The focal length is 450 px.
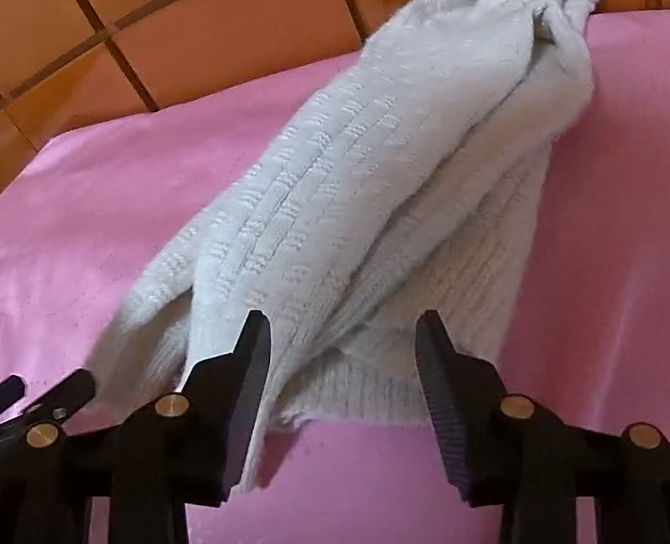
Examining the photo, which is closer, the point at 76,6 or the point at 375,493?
the point at 375,493

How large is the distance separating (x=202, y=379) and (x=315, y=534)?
13.8 cm

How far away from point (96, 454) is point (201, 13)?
61.3 cm

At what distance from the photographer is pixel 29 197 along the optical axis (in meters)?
0.606

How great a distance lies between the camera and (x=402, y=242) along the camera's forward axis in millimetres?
202

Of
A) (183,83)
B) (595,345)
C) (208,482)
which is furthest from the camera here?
(183,83)

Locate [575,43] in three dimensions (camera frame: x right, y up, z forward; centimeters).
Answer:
(17.0, 15.5, 25.0)

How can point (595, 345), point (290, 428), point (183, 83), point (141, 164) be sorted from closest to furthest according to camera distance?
point (595, 345)
point (290, 428)
point (141, 164)
point (183, 83)

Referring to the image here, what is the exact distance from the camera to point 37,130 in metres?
0.776

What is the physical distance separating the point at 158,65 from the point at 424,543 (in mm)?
697

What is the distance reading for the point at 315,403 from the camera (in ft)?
0.682

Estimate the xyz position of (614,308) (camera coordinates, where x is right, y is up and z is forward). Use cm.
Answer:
(13.7, -2.2, 18.9)

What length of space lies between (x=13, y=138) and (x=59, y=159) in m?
0.330

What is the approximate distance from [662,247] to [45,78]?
92.0 centimetres

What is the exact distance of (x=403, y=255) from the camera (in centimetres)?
20.1

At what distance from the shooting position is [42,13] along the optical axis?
0.534 m

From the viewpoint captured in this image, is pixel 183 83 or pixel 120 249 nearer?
pixel 120 249

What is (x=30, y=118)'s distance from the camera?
747 mm

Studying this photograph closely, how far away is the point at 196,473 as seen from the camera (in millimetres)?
68

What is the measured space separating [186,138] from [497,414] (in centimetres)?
49.7

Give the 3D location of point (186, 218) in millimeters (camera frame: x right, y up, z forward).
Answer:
(-132, 45, 379)

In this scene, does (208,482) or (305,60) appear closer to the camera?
(208,482)

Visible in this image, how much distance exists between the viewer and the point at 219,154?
0.433 metres
